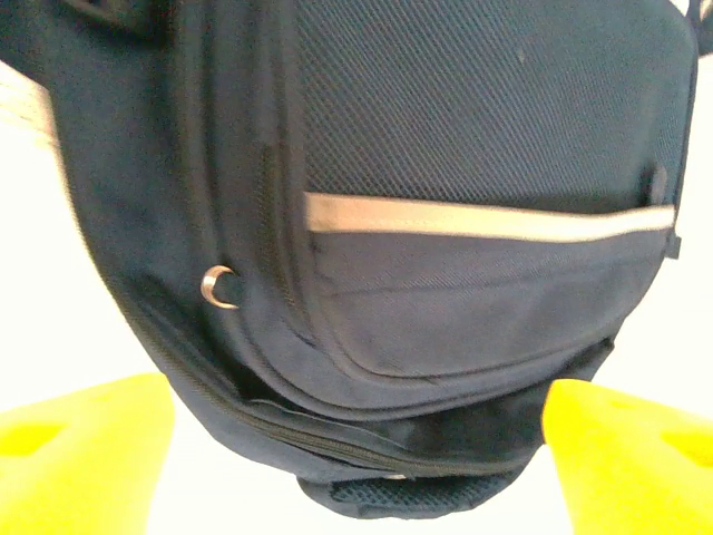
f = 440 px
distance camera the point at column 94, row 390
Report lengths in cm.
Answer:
8.3 centimeters.
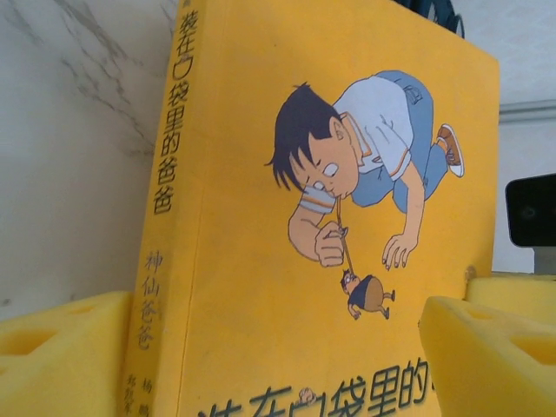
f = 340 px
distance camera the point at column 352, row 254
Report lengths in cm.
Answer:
11.2 centimeters.
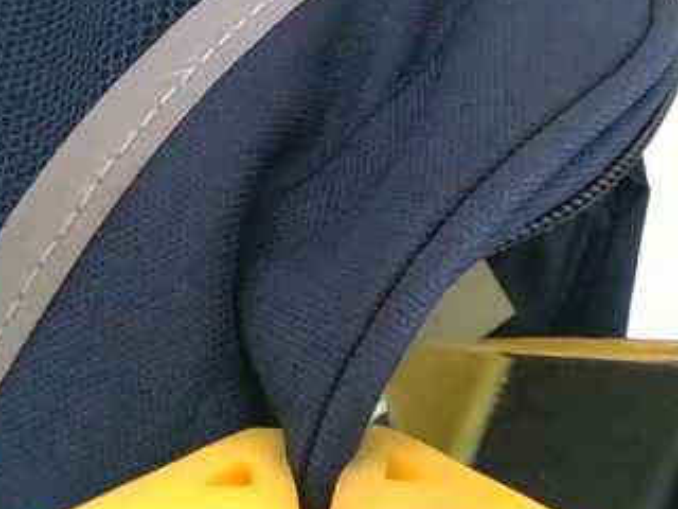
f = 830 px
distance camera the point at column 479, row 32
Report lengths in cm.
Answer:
10.3 centimeters.
